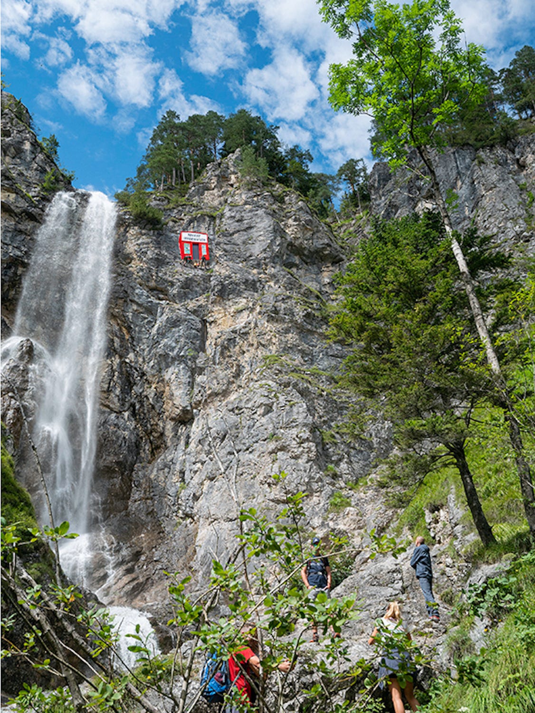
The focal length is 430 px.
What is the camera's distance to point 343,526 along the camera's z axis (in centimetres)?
1413

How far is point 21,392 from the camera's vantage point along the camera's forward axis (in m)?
20.8

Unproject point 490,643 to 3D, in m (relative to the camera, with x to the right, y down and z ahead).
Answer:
(2.58, 3.31, 5.00)

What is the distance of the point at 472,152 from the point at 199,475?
29380mm

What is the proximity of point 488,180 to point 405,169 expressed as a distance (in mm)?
7583

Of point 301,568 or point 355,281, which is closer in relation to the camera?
point 301,568

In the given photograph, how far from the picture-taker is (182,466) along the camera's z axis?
773 inches

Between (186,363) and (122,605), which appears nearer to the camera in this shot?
(122,605)

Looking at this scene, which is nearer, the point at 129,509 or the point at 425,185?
the point at 129,509

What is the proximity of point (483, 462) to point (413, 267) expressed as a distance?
4886mm

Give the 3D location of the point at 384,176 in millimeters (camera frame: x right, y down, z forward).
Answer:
(9926, -15343, 36875)

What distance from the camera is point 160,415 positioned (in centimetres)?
2216

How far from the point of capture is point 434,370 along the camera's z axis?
8070 millimetres

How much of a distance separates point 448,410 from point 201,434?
13.5 m

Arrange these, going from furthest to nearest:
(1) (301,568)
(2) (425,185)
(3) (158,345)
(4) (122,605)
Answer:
1. (2) (425,185)
2. (3) (158,345)
3. (4) (122,605)
4. (1) (301,568)

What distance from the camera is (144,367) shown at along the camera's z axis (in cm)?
2333

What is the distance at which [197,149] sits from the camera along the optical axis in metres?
39.6

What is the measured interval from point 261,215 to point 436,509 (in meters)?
21.1

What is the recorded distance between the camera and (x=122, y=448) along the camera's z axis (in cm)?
2162

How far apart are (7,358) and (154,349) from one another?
7053 millimetres

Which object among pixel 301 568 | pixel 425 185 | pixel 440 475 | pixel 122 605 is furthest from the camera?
pixel 425 185

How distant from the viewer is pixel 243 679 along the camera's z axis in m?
2.97

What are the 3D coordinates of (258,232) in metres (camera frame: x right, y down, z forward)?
(-0.53, -7.54, 26.30)
